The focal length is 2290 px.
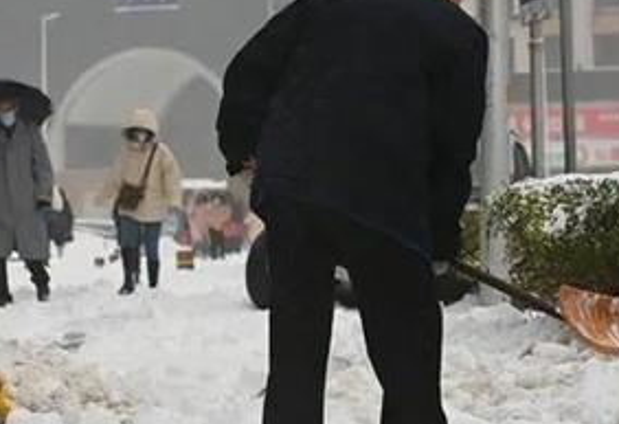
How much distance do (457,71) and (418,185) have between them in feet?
1.10

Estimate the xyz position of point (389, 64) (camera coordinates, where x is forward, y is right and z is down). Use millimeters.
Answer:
(6313, 221, -405)

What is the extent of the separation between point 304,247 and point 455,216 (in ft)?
1.45

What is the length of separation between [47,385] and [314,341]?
9.59 feet

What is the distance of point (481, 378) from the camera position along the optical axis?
9353mm

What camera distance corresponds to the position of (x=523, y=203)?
1379 cm

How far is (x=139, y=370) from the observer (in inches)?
395

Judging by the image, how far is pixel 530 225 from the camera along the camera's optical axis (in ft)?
43.1

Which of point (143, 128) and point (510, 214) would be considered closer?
point (510, 214)

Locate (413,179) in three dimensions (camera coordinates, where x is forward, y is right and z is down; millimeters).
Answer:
(6358, 289, -91)

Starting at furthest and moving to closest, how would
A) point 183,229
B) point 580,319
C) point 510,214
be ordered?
point 183,229 > point 510,214 > point 580,319

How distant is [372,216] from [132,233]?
13427 millimetres

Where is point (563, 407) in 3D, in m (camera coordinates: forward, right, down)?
(8.12, 0.90, 0.69)

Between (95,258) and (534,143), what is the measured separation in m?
13.9

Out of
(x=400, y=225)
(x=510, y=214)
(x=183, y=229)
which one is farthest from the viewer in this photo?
(x=183, y=229)

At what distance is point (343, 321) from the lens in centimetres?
1293

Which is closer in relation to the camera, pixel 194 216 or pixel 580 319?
pixel 580 319

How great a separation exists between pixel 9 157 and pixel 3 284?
102cm

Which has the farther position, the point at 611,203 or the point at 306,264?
the point at 611,203

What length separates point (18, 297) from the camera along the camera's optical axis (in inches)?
729

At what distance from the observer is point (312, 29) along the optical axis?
6454 millimetres

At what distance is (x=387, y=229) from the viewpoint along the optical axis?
6.29 meters
